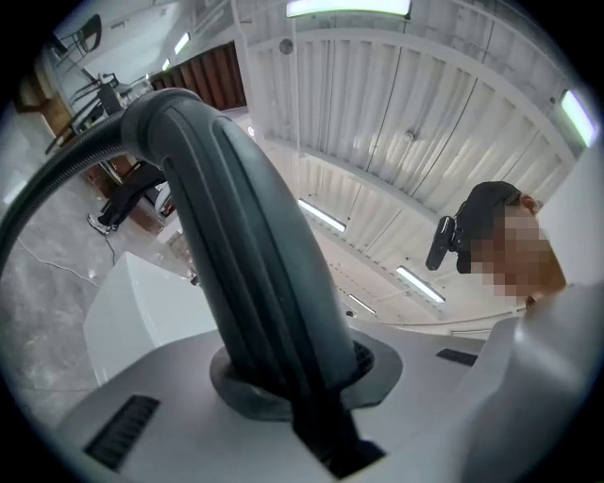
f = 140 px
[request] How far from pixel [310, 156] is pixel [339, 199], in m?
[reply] 0.97 metres
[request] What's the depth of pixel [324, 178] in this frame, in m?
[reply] 2.48 metres
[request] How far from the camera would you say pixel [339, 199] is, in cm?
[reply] 261 centimetres
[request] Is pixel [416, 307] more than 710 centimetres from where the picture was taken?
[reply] no
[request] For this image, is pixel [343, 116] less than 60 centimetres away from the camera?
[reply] no
